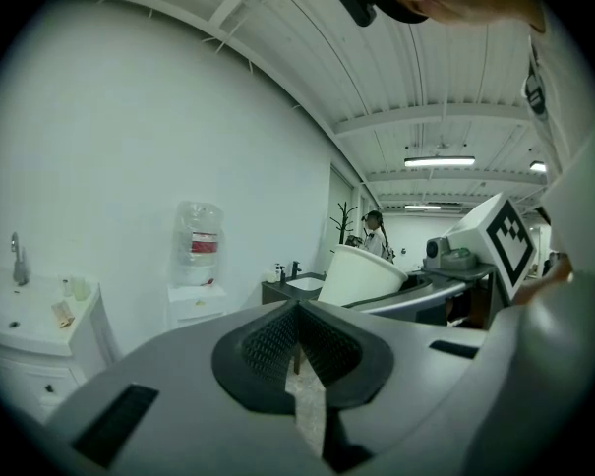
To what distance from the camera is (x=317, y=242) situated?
6.495 feet

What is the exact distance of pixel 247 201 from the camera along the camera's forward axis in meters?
1.10

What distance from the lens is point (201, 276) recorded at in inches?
26.79

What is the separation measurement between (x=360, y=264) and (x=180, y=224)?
79.1 centimetres

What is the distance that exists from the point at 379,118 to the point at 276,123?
1.32 m

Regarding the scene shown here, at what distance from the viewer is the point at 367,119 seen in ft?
5.01

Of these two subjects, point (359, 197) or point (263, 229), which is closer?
point (263, 229)

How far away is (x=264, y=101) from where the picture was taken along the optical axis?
42.45 inches

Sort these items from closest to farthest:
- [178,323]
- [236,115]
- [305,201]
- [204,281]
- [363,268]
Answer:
1. [363,268]
2. [178,323]
3. [204,281]
4. [236,115]
5. [305,201]

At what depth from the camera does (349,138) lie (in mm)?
2119

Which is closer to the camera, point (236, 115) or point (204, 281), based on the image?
point (204, 281)

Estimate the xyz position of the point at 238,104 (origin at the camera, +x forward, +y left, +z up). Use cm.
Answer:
(90.0, 47.8, 107.9)

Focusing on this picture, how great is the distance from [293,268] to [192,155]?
131.8 centimetres

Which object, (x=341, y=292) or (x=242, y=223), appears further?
(x=242, y=223)

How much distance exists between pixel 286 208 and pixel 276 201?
15.0 centimetres

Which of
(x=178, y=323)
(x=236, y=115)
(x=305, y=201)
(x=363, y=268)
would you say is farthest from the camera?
(x=305, y=201)

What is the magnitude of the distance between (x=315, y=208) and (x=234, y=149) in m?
1.19

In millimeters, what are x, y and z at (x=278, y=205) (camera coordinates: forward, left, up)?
(1368, 176, 311)

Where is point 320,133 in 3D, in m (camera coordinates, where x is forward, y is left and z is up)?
(1.871, -0.334, 1.527)

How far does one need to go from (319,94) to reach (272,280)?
2.17m

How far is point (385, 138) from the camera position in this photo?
1919 millimetres

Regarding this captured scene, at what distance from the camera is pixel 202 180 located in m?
0.82

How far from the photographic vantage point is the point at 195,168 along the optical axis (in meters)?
0.77
